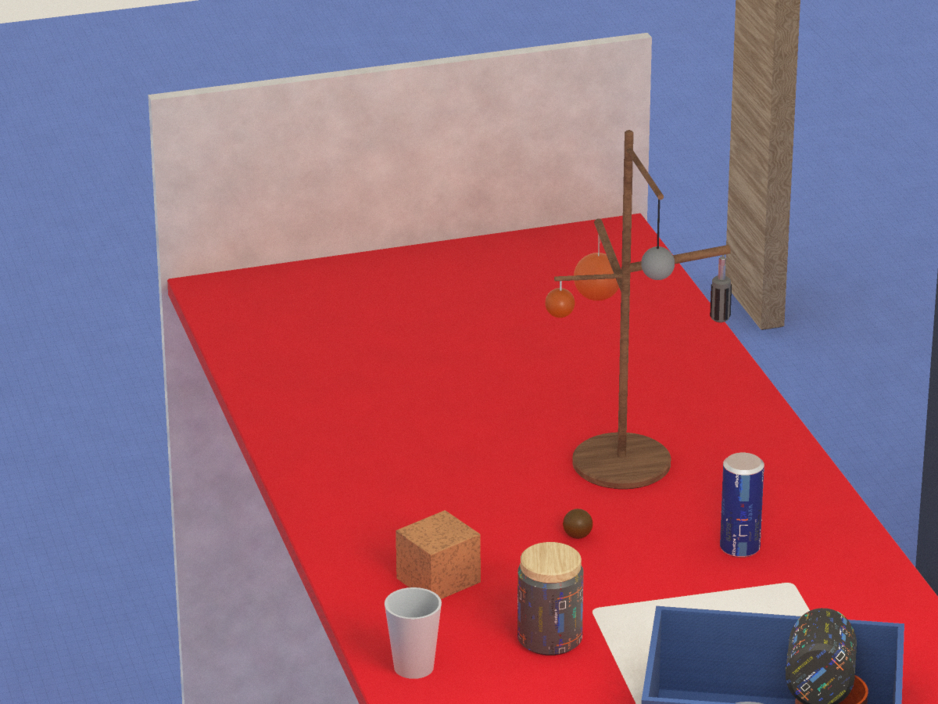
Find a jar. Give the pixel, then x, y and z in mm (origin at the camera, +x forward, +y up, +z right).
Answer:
(550, 598), at (4020, -305, 101)

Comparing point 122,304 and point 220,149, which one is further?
point 122,304

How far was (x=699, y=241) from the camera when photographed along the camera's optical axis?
707.9 cm

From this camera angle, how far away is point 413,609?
4.040 meters

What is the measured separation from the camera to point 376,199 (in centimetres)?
500.2

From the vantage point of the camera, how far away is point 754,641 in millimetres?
3945

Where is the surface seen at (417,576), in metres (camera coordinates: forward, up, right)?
(4.181, -0.289, -0.067)

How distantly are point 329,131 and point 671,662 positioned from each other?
1.272 m

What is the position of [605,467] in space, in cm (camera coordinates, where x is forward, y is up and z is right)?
(444.1, -15.8, 18.7)

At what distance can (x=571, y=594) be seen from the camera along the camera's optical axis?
402.8cm

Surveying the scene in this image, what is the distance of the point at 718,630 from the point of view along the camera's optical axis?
394.5 cm

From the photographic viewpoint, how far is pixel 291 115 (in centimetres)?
489.2

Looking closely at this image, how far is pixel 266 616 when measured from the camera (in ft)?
17.406

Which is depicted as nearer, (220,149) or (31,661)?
(220,149)

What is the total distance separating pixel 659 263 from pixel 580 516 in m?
0.381

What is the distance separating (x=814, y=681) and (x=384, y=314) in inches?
50.44

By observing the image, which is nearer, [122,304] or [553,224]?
[553,224]

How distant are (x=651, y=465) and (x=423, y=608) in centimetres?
53.8
